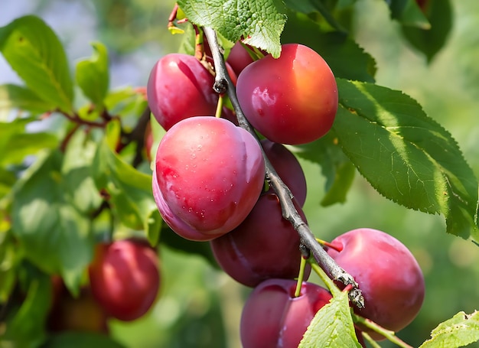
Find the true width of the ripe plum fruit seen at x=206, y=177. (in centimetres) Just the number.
4.6
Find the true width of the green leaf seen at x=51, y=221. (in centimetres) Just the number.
4.5
